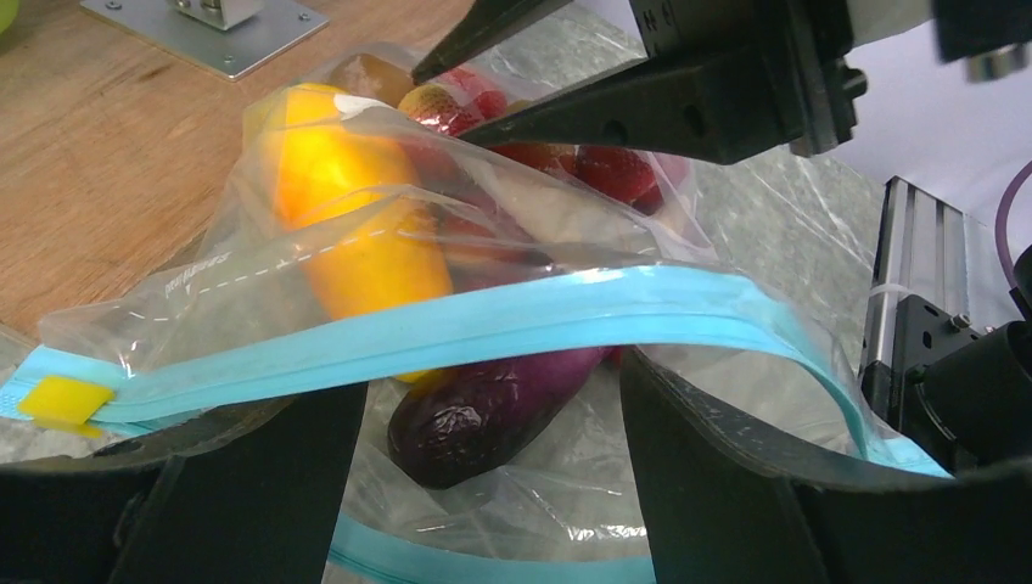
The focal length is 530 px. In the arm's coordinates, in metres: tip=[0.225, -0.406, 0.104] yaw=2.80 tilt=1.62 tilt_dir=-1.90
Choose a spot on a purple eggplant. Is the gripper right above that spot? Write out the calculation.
Purple eggplant: at (464, 426)
Spot straight below the gripper: (459, 429)
Offset right in the image ~ 0.001 m
Offset up in the image ~ 0.001 m
Image right, in the arm's axes = (cos(yaw), sin(yaw)) = (cos(2.80), sin(2.80)) = (-0.942, 0.335)
Image up, in the arm's axes = (-sin(yaw), cos(yaw)) = (-0.335, -0.942)
Move = offset right * image right + offset up * image up = 0.001 * (-0.942, 0.335) + 0.001 * (-0.335, -0.942) = (-0.001, -0.001) m
Target = tip + move = (0.225, -0.406) + (-0.001, -0.001) = (0.224, -0.407) m
Distance to move = sqrt((-0.001)**2 + (-0.001)**2) = 0.001 m
Lined up (within 0.02 m)? 0.001 < 0.02, so yes
